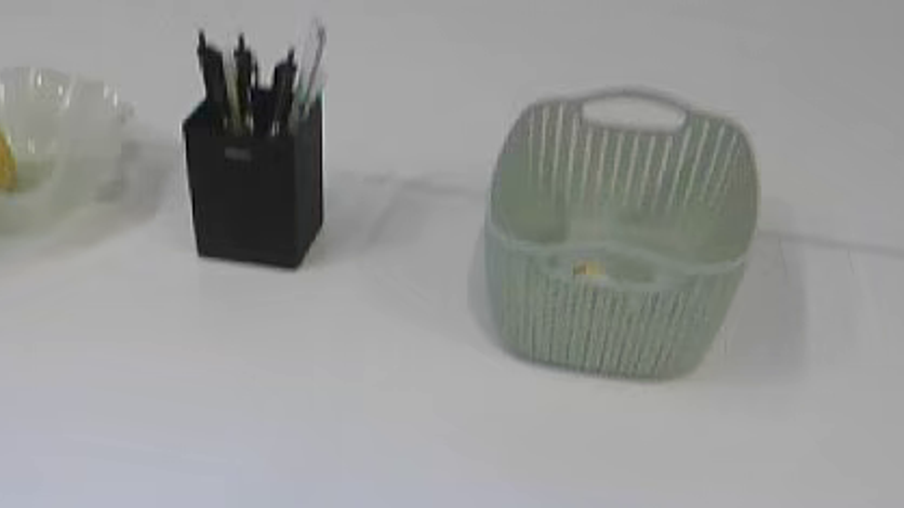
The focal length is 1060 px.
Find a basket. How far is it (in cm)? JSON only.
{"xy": [619, 225], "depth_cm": 76.1}
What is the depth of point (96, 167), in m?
0.81
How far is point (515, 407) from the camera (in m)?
0.62
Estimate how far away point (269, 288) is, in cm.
70.8
